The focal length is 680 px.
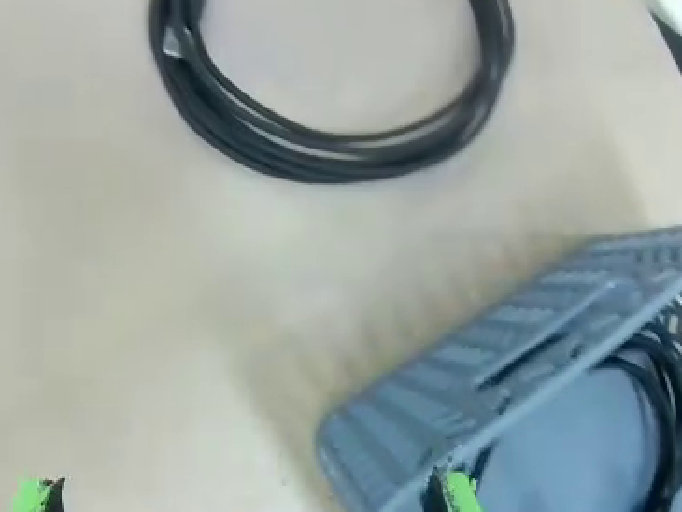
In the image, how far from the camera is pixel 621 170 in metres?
0.36

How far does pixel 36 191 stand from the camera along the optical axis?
0.28 m

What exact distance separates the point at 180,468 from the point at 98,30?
0.21 m

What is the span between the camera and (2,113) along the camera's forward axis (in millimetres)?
274

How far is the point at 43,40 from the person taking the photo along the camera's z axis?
27.8 cm

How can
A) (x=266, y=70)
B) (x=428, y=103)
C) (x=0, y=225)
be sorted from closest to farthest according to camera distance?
1. (x=0, y=225)
2. (x=266, y=70)
3. (x=428, y=103)

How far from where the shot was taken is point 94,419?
0.29m

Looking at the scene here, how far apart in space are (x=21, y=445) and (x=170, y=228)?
0.12m

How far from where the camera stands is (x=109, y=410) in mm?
289

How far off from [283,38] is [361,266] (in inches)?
4.47

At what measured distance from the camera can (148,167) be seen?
0.29 meters

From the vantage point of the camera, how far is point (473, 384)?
24.9 cm

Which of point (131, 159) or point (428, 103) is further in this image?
point (428, 103)

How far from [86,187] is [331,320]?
0.420 feet

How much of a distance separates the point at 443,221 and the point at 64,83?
19.1 cm

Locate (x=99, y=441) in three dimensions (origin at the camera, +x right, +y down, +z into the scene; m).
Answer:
(-0.110, 0.085, 0.288)

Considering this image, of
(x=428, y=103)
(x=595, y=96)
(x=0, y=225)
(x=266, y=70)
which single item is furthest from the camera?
(x=595, y=96)

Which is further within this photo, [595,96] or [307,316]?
[595,96]

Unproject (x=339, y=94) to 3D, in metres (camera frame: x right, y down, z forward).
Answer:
(0.000, -0.076, 0.314)

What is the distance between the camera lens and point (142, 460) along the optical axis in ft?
0.96

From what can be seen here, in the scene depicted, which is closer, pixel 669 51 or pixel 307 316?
pixel 307 316

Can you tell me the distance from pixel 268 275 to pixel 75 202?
9.4cm

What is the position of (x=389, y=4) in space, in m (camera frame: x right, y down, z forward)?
(0.026, -0.124, 0.320)
